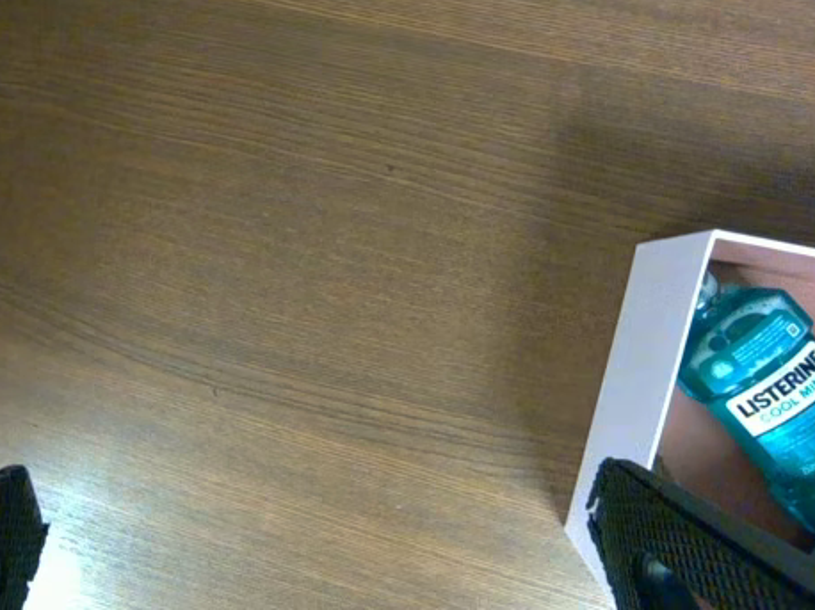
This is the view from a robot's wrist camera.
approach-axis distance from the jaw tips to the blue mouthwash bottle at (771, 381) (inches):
7.6
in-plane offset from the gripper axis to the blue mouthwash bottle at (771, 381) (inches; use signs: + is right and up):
9.8, -4.4
